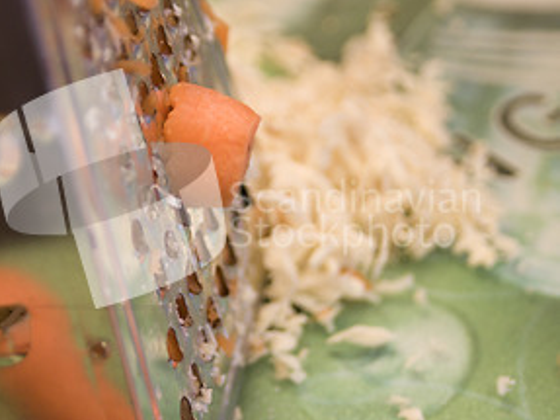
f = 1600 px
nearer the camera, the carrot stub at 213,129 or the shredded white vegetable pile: The carrot stub
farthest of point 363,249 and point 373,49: Point 373,49
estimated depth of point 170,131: 0.442 m
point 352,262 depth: 0.524 m
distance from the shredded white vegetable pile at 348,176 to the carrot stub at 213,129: 0.105 m
